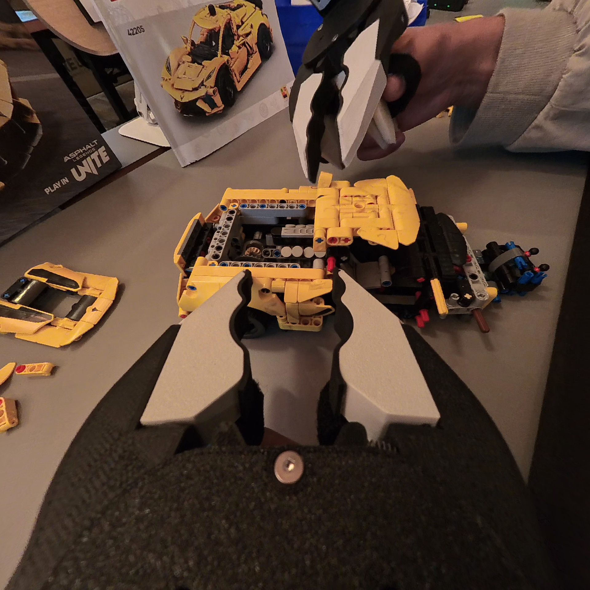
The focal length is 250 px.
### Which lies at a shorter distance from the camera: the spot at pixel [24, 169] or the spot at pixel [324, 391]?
spot at pixel [324, 391]

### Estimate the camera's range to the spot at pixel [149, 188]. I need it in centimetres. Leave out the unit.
32.7

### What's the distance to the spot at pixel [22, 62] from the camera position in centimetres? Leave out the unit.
25.2

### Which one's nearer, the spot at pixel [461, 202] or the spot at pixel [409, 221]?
spot at pixel [409, 221]

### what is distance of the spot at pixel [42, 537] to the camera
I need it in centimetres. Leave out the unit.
4.4

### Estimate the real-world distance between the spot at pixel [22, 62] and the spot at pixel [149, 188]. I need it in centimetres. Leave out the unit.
14.9

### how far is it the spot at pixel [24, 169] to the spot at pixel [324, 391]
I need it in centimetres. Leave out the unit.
39.7

